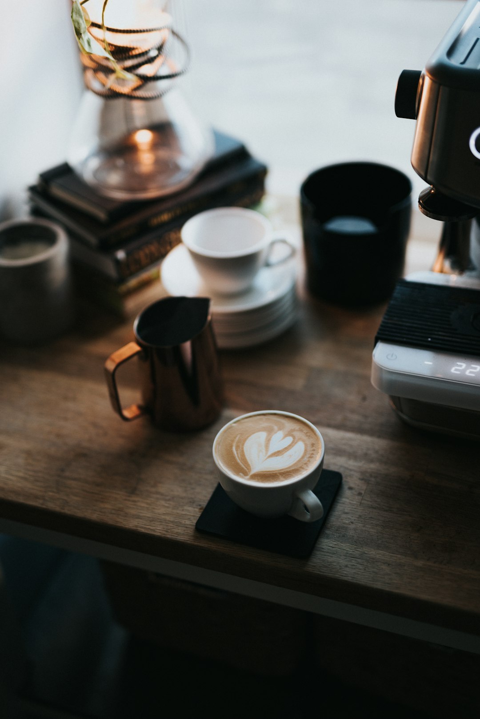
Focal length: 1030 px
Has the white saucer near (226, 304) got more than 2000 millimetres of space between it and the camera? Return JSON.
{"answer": false}
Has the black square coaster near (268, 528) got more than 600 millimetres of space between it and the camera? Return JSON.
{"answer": true}
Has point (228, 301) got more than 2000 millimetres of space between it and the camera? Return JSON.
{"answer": false}
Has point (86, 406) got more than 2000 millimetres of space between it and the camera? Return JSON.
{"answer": false}
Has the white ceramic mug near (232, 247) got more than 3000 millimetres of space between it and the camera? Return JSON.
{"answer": false}
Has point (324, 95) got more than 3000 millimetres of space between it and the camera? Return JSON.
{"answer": false}
